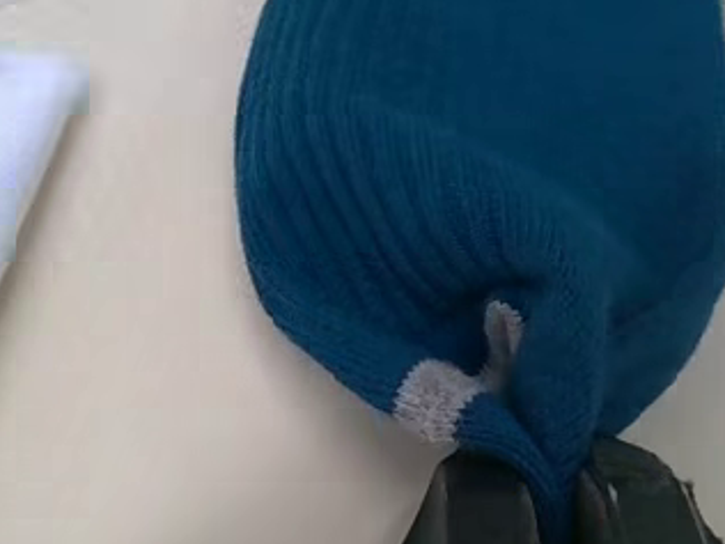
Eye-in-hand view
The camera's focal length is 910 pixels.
Operator: Which is closer to the camera if you compare point (466, 402) and point (317, 244)?
Robot: Point (466, 402)
Operator: which is nearer, point (499, 370) or point (95, 260)
Robot: Point (499, 370)
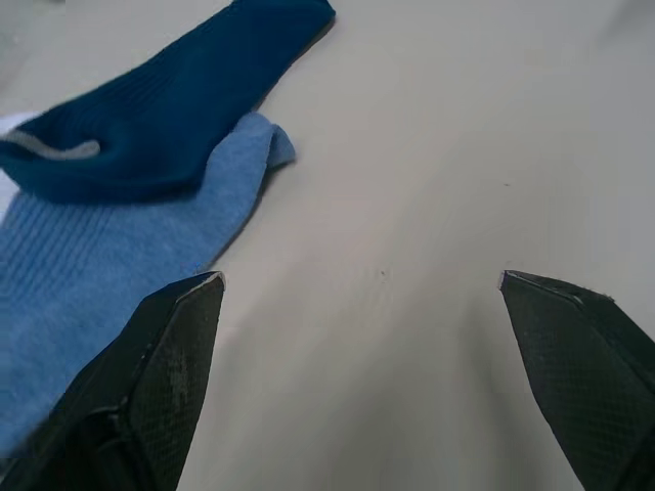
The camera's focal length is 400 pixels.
Operator: Which is closer to the camera if you compare point (182, 450) and point (337, 312)?
Robot: Point (182, 450)
Operator: which is nearer, point (144, 318) or point (415, 369)
Robot: Point (144, 318)
